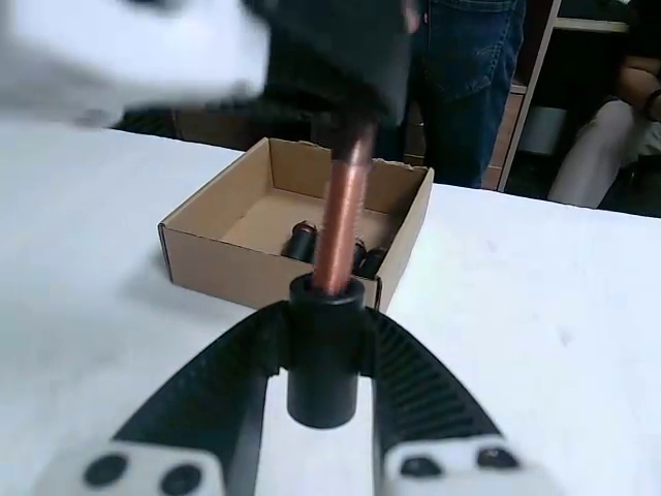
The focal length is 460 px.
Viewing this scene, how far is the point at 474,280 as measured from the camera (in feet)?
1.15

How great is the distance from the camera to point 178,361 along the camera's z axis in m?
0.28

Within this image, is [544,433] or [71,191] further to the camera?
[71,191]

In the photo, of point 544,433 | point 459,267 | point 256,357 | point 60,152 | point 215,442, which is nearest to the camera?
point 215,442

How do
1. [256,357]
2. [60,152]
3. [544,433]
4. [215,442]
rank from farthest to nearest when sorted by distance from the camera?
[60,152] → [544,433] → [256,357] → [215,442]

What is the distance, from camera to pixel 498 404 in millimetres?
262

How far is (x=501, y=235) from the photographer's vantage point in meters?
0.40

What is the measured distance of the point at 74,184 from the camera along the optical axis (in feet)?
1.45

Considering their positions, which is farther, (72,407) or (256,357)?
(72,407)

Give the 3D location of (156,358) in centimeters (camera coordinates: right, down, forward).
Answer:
(-10.8, 6.5, 27.8)

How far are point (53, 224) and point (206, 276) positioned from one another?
168mm

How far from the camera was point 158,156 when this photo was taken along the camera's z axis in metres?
0.50

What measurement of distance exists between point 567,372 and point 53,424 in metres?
0.29

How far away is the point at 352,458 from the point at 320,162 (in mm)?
256

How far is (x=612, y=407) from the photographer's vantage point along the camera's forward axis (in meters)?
0.26

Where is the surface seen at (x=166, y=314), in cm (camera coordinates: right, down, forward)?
(-11.3, 4.4, 30.7)

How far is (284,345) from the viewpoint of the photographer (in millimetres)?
124

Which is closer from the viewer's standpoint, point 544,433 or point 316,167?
point 544,433

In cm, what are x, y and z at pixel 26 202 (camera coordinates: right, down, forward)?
(-27.5, -4.1, 41.1)

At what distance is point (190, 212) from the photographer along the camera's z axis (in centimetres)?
32.8

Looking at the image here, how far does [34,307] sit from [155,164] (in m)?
0.22

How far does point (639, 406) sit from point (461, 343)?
4.04 inches

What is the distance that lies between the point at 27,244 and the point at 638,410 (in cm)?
43.1
